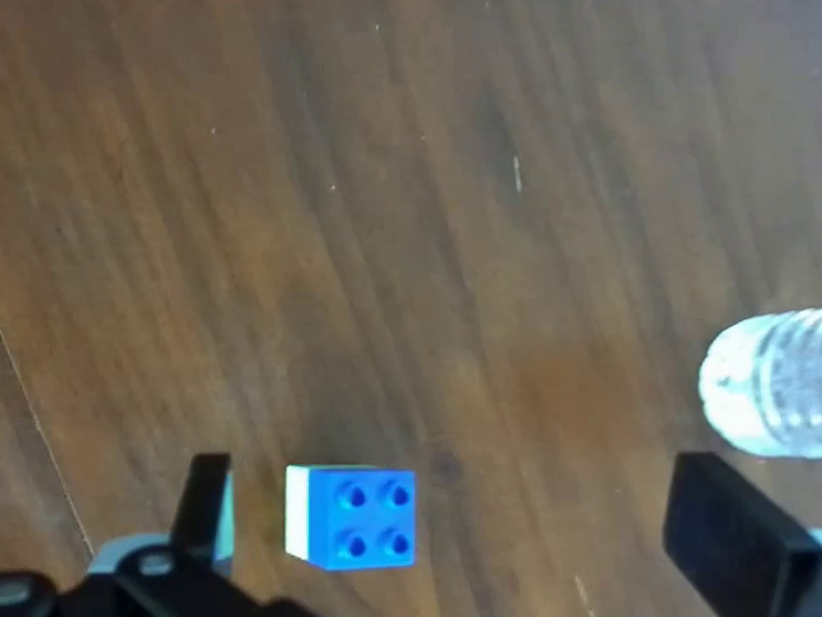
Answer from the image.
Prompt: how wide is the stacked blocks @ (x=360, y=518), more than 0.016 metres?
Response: Yes.

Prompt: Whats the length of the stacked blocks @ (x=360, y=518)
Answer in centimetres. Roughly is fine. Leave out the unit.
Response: 5

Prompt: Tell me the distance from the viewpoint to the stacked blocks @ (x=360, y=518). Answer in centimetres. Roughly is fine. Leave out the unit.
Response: 26

